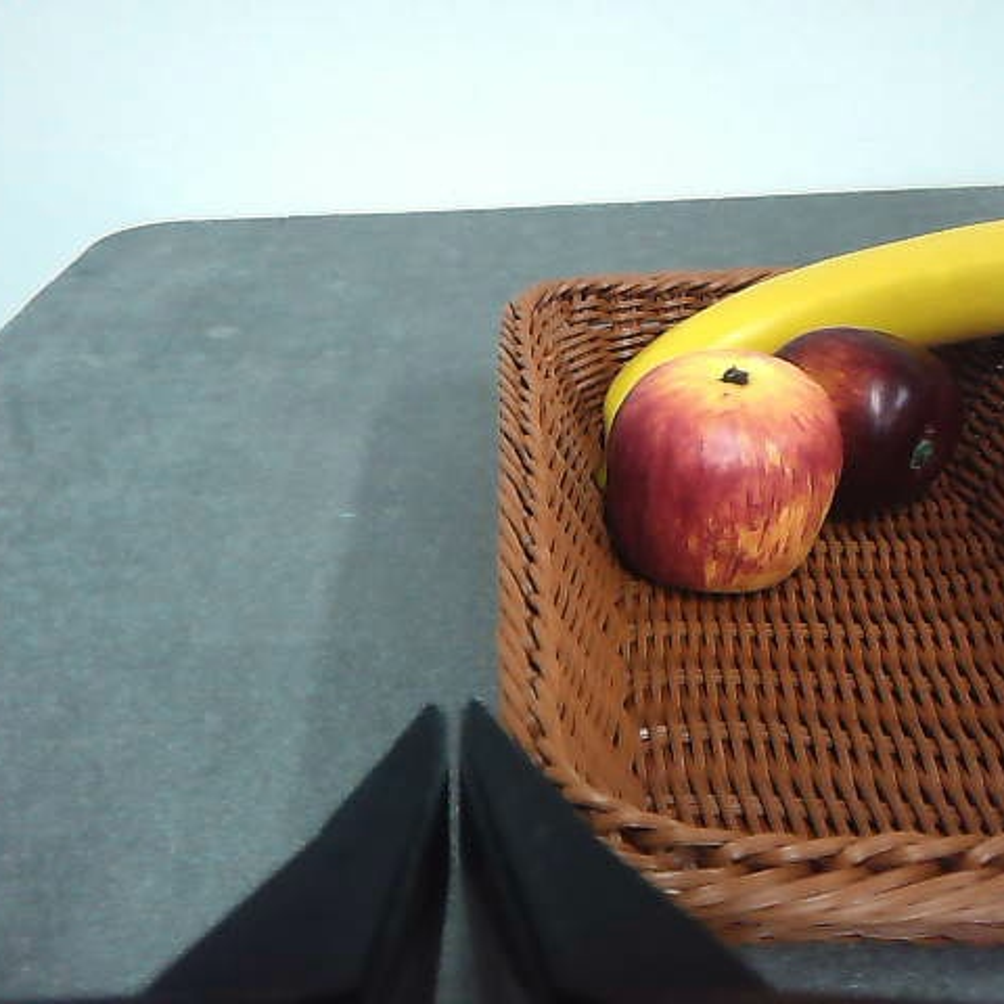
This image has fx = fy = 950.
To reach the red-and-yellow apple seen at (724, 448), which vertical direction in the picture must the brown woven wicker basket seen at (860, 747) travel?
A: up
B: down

A

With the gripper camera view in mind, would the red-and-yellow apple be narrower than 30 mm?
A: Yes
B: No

B

